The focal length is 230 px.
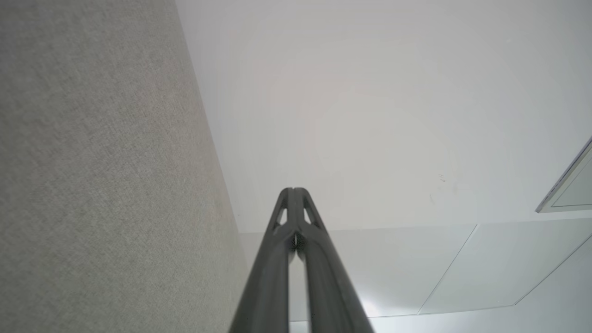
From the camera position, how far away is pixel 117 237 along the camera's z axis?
0.18 metres

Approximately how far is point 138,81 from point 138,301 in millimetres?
204

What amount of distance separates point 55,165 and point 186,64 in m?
0.24

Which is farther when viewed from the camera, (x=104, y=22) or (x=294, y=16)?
(x=294, y=16)

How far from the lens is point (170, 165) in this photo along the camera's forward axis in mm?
258

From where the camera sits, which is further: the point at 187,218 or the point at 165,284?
the point at 187,218

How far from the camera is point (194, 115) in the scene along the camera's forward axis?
1.106ft

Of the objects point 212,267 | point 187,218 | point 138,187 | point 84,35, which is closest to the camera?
point 84,35

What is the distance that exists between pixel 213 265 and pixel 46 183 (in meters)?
0.30

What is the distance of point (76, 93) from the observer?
14.7 cm

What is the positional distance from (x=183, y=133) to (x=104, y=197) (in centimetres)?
14.4

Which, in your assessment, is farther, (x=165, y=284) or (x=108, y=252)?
(x=165, y=284)

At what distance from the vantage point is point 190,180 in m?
0.30

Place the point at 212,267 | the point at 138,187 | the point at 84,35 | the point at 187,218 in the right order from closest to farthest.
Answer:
the point at 84,35, the point at 138,187, the point at 187,218, the point at 212,267

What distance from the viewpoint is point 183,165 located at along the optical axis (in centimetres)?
28.8

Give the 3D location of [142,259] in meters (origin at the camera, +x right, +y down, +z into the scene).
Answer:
(-0.139, 0.094, 0.204)

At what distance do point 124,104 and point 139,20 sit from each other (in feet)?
0.31

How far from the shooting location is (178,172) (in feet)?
0.90

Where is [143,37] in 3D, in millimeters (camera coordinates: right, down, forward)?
(-151, -121, 223)

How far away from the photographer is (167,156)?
0.25 meters

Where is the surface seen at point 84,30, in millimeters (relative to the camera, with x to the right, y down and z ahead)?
(-149, -90, 154)

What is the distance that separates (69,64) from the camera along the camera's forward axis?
0.14 m

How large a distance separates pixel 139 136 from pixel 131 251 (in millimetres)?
103
